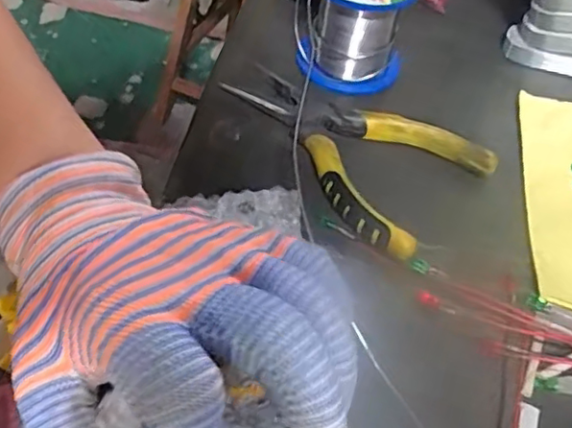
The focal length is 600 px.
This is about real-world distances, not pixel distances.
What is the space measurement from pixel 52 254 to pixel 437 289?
0.167 meters

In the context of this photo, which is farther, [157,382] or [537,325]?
[537,325]

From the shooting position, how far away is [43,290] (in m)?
0.208

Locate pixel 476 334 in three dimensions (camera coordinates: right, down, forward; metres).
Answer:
(0.082, 0.051, 0.267)

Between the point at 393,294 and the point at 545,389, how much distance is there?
7.0cm

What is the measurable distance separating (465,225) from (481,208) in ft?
0.058

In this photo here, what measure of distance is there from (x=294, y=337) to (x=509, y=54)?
311 millimetres

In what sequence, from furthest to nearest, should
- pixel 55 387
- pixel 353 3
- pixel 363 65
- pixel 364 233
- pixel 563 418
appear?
pixel 363 65 → pixel 353 3 → pixel 364 233 → pixel 563 418 → pixel 55 387

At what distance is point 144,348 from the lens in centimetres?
16.6

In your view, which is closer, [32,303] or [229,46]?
[32,303]

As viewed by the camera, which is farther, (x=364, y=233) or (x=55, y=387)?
(x=364, y=233)

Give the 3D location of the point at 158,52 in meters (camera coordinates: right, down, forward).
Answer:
(-0.365, -0.464, 1.688)

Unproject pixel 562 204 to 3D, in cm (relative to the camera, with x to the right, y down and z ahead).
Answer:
(14.8, -0.5, 32.9)

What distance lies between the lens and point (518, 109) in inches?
14.58

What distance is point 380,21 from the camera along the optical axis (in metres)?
0.341

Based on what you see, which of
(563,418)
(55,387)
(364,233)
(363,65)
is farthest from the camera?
(363,65)

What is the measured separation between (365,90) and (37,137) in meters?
0.203

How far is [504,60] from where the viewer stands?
40.9 centimetres

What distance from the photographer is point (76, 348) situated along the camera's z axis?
19.0cm

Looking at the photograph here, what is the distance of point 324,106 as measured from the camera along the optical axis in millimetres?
339

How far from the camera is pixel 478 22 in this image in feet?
1.441

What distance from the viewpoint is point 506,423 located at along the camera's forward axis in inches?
9.61

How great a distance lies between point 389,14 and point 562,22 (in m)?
0.127
